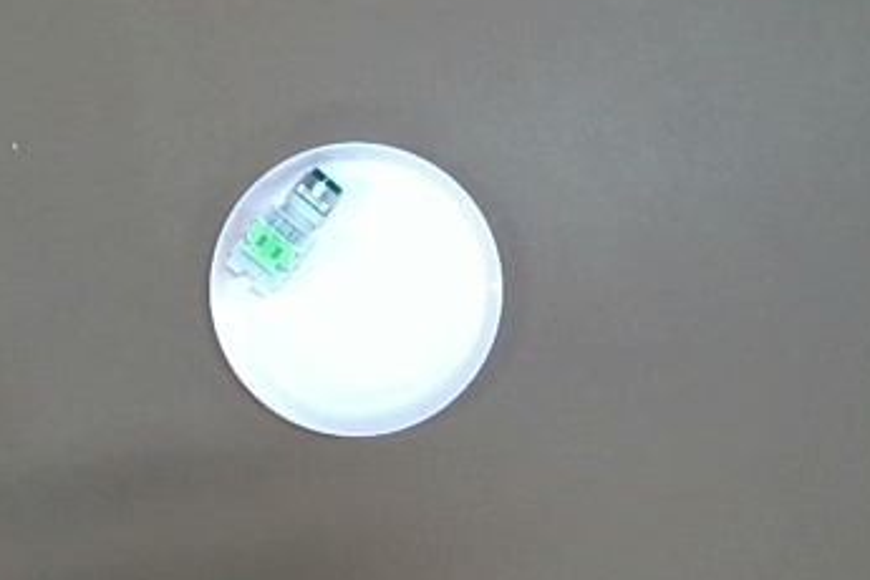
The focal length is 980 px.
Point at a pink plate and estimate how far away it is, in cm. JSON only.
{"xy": [389, 339], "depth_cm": 63.4}
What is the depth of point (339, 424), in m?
0.63
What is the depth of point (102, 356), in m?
0.64
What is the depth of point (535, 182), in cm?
62.5
